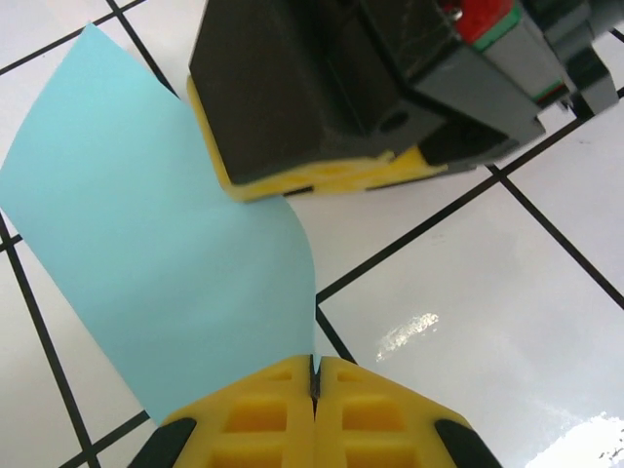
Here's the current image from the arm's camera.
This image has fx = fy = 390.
How far away does the surface at <450, 253> sit from the point where this was shot? A rough figure will do.
Answer: about 16 centimeters
Give the depth of the surface at <19, 313> relative to the camera. A rough figure will do.
Answer: about 16 centimeters
how much behind the surface at <225, 110> is the surface at <554, 118>
A rough figure will do.
Answer: about 9 centimeters
For this photo, is the surface at <303, 407> or the surface at <531, 290> closer to the camera?
Answer: the surface at <303, 407>
